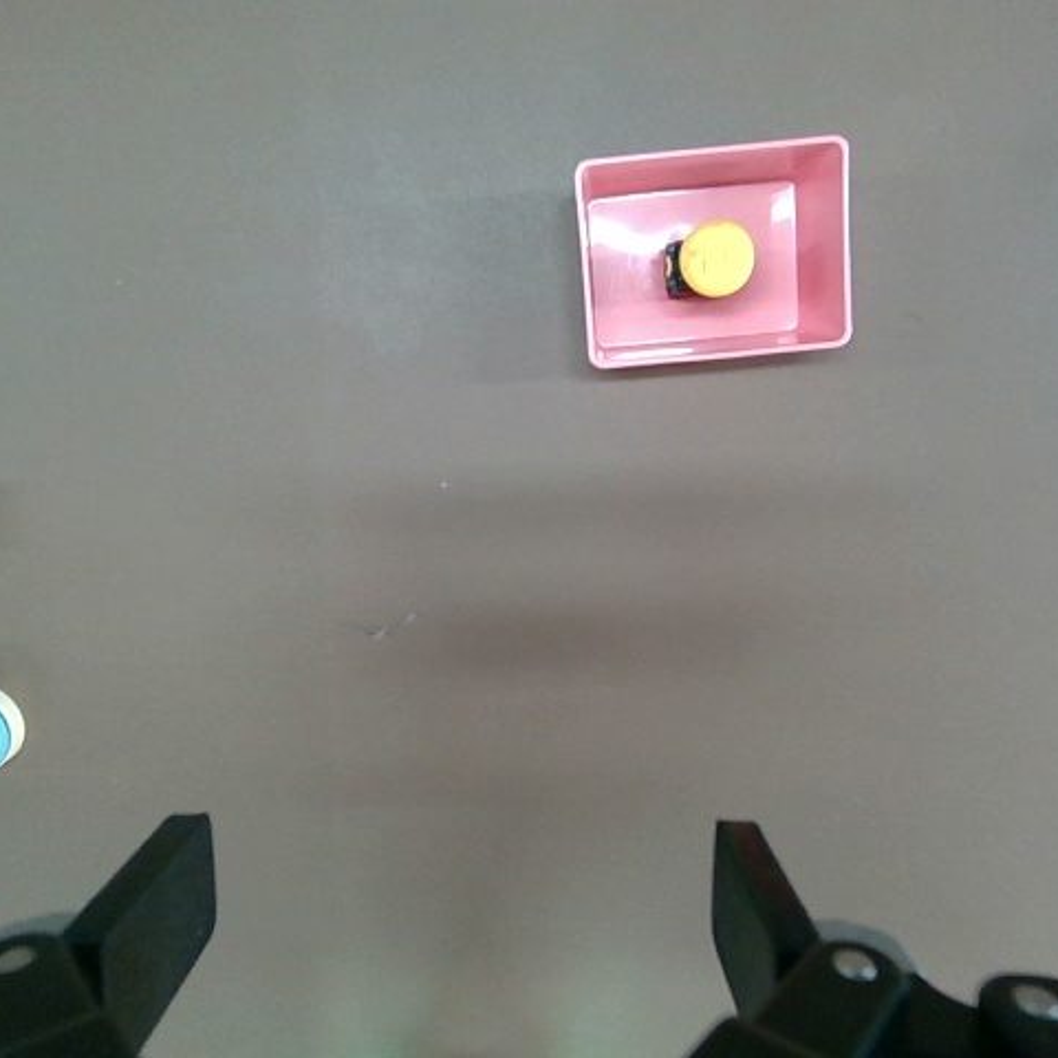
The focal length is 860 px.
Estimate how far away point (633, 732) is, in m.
0.591
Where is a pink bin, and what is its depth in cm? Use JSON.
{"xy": [783, 188], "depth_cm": 51.3}
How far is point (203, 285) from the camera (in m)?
0.530
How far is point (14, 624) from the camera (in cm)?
57.8
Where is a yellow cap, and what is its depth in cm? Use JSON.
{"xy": [715, 254], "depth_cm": 44.4}
